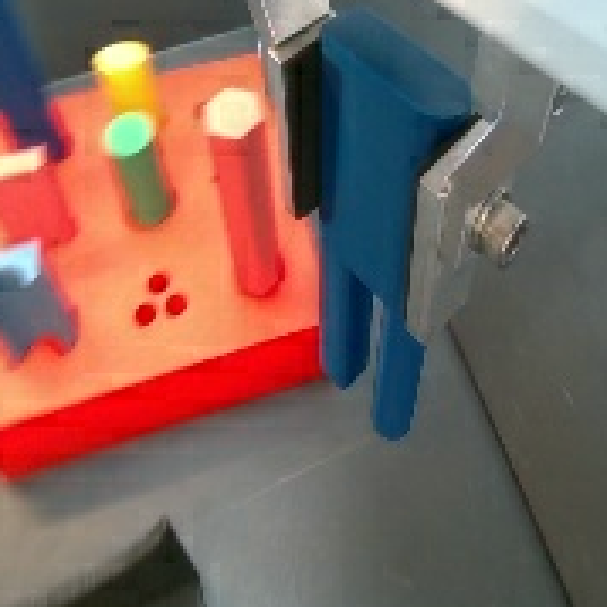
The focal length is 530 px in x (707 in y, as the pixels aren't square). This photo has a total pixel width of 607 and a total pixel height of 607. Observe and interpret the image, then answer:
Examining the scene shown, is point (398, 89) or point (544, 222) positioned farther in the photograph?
point (544, 222)

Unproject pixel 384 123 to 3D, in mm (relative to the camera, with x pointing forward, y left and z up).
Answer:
(117, -18, 29)

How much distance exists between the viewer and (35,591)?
32.7 centimetres

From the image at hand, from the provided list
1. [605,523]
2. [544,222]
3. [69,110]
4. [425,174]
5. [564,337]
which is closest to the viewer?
[425,174]

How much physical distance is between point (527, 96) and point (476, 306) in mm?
293

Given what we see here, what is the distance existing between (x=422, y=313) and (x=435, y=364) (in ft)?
0.889

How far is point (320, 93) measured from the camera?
0.431ft

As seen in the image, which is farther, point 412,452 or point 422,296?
point 412,452

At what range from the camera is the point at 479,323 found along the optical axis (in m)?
0.371

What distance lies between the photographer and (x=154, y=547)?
26.7 centimetres

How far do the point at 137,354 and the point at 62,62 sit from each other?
0.319m

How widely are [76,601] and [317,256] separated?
0.213m

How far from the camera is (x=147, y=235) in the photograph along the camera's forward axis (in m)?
0.389

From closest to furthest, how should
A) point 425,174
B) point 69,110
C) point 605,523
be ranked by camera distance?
1. point 425,174
2. point 605,523
3. point 69,110

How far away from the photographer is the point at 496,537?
1.057 ft

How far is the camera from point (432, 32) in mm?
445

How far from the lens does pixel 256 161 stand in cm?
29.3

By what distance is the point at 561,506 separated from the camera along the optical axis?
0.307 m

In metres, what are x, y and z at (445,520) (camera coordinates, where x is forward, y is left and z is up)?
(0.329, -0.092, -0.105)

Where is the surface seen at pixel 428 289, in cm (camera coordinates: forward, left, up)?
(11.8, -2.8, 0.2)

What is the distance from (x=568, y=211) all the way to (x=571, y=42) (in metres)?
0.297

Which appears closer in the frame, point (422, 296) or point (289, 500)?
point (422, 296)
